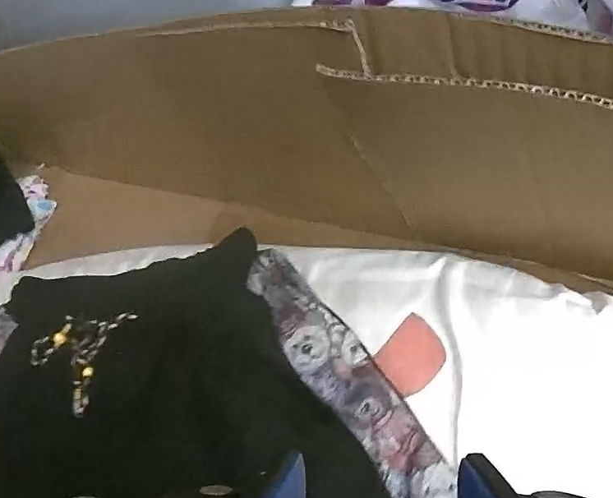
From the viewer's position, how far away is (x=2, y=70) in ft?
2.07

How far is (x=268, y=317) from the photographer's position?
482mm

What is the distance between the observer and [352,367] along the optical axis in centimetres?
43.1

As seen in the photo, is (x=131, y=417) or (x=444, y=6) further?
(x=131, y=417)

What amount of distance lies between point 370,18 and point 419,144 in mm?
86

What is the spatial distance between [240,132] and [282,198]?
0.266 feet

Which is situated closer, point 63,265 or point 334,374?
point 334,374

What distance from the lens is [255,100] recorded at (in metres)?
0.47

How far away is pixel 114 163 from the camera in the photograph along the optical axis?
70.6 cm

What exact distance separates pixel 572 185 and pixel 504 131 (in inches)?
2.26

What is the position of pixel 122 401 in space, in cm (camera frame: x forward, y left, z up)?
(49.0, 15.9, -12.4)

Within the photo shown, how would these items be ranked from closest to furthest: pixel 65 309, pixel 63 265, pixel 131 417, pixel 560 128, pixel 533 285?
1. pixel 560 128
2. pixel 533 285
3. pixel 131 417
4. pixel 65 309
5. pixel 63 265

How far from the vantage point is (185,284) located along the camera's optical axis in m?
0.53

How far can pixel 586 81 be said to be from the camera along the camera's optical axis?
302 millimetres

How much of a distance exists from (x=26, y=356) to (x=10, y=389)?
37 mm

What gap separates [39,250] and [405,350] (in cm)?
50.9

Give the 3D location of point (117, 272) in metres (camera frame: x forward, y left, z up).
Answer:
(0.610, 0.196, -0.021)

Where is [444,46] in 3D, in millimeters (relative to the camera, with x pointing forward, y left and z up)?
(351, -80, 125)

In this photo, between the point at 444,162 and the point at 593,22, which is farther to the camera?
the point at 444,162

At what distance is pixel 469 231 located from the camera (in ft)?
1.48

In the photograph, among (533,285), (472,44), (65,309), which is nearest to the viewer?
(472,44)

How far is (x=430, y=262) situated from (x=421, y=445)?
151mm

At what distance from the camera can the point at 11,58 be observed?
600 millimetres
